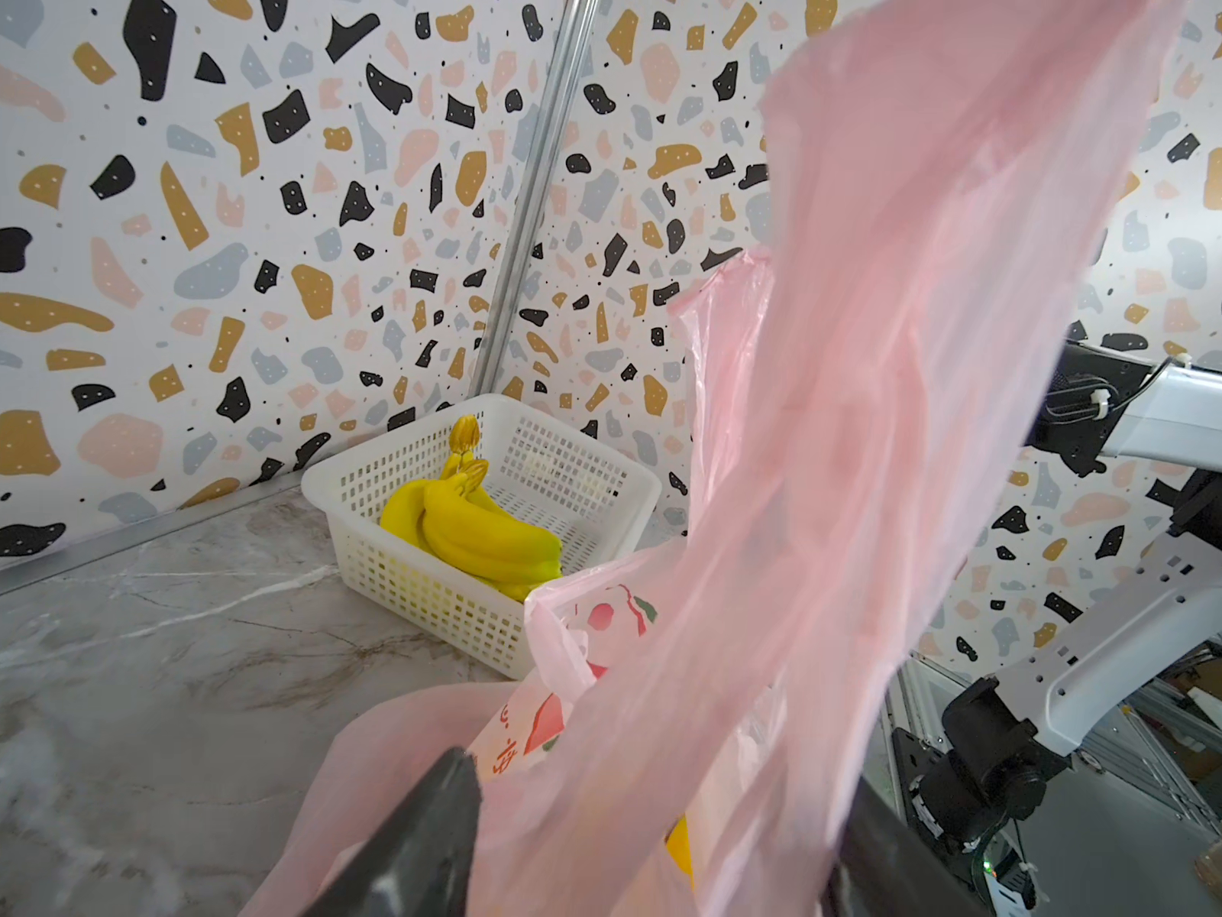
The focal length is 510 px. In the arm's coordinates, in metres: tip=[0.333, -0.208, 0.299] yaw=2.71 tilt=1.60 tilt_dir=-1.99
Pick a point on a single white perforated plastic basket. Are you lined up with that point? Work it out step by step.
Single white perforated plastic basket: at (425, 587)
Spot straight below the gripper: below the image
Offset right in the image ≈ -0.106 m
Offset up in the image ≈ 0.280 m
Image right, in the arm's axes = (cos(yaw), sin(yaw)) = (cos(2.71), sin(2.71)) = (-0.908, 0.418)
Image up, in the arm's axes = (-sin(yaw), cos(yaw)) = (-0.418, -0.908)
Move = offset right × image right + offset up × image up = -0.106 × (-0.908, 0.418) + 0.280 × (-0.418, -0.908) = (-0.021, -0.299) m
Goal = tip + move = (0.333, -0.208) + (-0.021, -0.299) = (0.312, -0.507) m
Length of the move = √((-0.021)² + (-0.299)²) = 0.300 m
Lined up (within 0.02 m)? 0.300 ≥ 0.02, so no
